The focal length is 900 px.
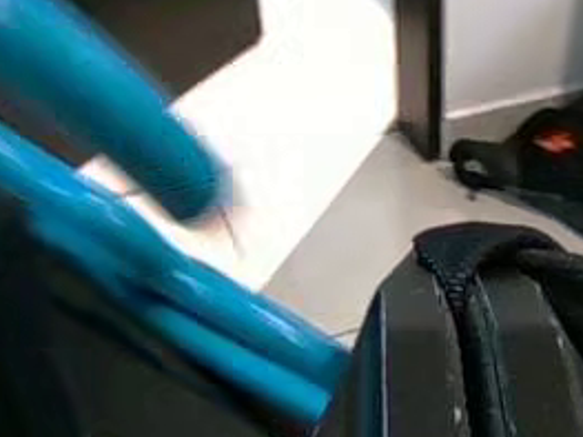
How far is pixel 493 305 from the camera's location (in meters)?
0.086

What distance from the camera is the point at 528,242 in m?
0.108

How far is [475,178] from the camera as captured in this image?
4.716 ft

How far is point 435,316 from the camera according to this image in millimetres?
88

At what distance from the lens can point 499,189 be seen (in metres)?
1.415

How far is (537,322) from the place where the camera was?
0.083 metres

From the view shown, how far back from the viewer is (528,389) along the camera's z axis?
0.076 m
